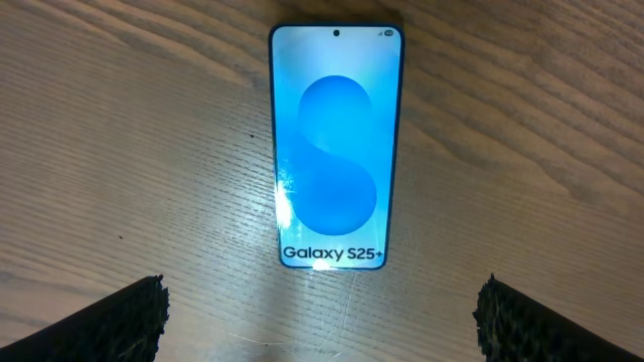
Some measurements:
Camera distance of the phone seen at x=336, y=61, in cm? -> 18.4 cm
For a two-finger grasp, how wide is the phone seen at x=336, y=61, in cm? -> 7.5 cm
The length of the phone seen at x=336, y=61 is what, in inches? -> 6.2 in
